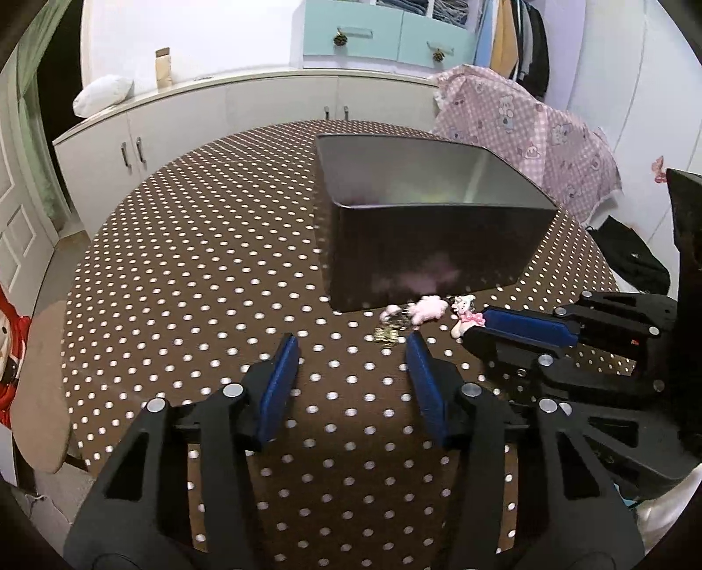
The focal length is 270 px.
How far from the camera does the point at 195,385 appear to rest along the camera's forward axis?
10.6cm

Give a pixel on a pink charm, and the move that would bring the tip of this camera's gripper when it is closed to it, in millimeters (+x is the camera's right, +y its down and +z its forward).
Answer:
(428,307), offset (42, -15, 15)

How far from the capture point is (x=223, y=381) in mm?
110

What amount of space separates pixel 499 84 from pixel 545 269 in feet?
3.024

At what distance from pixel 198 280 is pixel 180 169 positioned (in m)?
0.203

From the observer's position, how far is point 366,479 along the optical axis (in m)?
0.087

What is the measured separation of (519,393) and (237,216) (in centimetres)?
23.1

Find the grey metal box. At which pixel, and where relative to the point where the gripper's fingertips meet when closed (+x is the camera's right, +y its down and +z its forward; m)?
[417, 245], offset (0.030, -0.047, -0.008)

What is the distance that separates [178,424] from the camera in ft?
0.190

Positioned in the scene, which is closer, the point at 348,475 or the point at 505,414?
the point at 505,414

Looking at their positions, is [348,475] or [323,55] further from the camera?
[323,55]

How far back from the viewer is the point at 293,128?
0.369 m

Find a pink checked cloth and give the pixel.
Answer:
[518,127]

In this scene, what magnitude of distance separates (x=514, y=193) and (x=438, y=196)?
67mm

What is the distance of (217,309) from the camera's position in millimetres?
139

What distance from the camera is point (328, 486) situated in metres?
0.083

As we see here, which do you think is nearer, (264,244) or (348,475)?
(348,475)

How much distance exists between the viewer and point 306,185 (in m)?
0.241

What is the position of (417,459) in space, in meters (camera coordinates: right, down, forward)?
(0.028, 0.081, 0.094)

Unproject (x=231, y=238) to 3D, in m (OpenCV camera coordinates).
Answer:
(-0.088, -0.024, 0.182)
